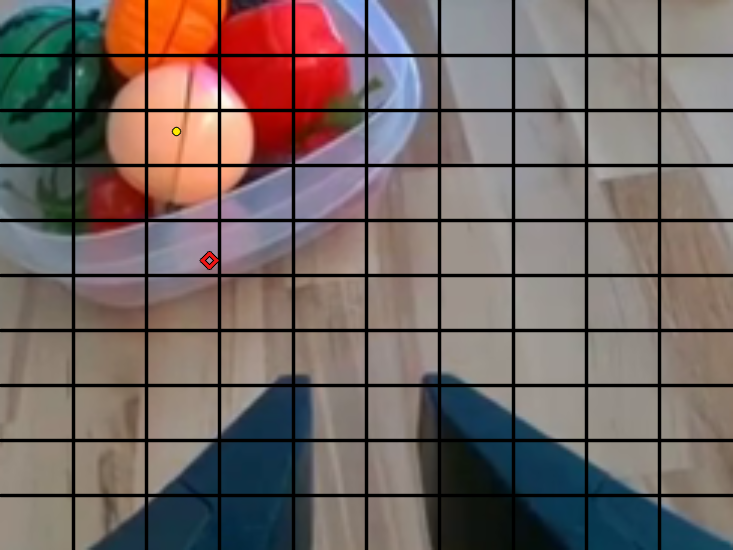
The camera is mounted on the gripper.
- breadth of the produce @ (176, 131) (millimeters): 47
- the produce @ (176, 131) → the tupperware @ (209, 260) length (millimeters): 43
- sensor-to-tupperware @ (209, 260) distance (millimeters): 265
